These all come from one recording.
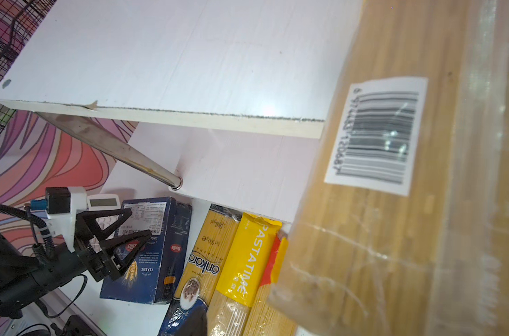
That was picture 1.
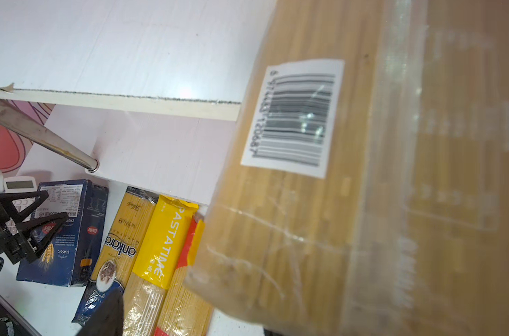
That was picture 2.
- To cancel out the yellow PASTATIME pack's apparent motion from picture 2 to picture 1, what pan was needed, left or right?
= right
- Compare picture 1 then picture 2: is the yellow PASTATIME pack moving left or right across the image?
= left
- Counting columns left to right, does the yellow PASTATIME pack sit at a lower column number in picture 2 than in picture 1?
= yes
